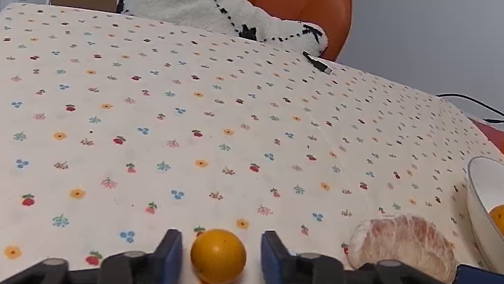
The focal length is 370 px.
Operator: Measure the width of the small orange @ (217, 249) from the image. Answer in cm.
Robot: The span of the small orange @ (217, 249) from edge to edge is 2.4cm.
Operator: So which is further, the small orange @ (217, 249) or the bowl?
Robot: When the small orange @ (217, 249) and the bowl are compared by camera distance, the farther is the bowl.
